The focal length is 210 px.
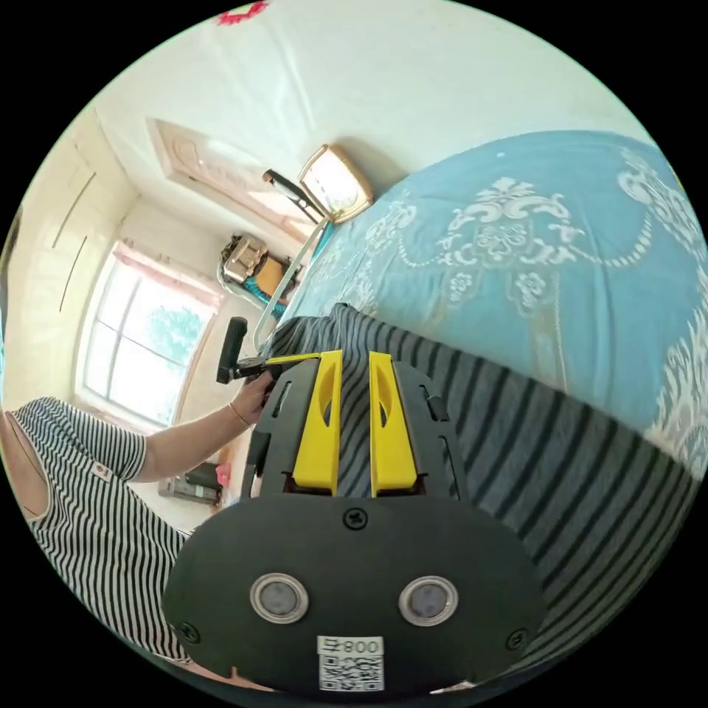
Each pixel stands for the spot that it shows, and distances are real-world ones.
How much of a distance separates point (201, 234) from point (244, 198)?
159.0 centimetres

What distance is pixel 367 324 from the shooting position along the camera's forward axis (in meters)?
0.37

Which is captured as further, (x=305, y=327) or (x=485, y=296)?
(x=305, y=327)

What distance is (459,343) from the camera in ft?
0.91

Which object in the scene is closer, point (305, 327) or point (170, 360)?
point (305, 327)

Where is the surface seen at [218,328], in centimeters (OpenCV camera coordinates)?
(-219.3, -48.9, 284.8)

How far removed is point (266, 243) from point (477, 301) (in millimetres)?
2687

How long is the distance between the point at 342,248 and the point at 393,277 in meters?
0.51

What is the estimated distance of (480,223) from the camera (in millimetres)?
315

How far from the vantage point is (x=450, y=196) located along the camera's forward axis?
41.4cm

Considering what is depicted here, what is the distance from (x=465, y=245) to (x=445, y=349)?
0.813ft

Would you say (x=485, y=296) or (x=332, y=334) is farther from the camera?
(x=332, y=334)

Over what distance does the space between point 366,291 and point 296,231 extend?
6.187ft

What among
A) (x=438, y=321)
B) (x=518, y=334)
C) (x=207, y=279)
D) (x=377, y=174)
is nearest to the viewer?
(x=518, y=334)

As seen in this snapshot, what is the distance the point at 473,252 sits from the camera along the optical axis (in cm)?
31.2

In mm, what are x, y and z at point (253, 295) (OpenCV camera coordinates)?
(-1393, -863, 2518)

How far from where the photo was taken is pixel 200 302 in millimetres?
2604

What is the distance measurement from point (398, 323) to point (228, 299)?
10.903 feet

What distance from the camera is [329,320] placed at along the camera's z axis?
521 mm

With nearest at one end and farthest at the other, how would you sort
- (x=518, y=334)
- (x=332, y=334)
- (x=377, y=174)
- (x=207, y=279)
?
1. (x=518, y=334)
2. (x=332, y=334)
3. (x=377, y=174)
4. (x=207, y=279)

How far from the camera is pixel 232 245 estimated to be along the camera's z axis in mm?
2086

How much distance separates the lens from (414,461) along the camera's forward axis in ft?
0.21

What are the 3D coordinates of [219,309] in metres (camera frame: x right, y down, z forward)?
(-2.154, -0.784, 2.782)
